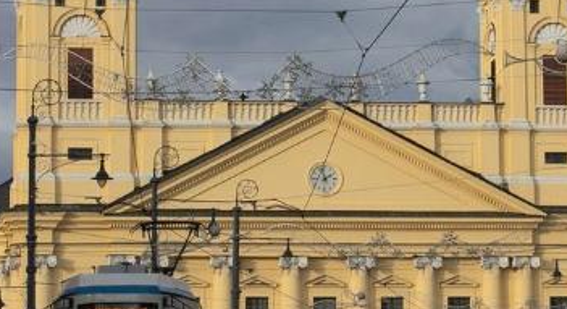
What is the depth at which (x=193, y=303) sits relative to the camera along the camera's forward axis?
125 ft

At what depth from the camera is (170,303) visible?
36.6m

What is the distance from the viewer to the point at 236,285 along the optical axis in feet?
209

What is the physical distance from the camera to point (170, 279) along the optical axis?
38.1 metres
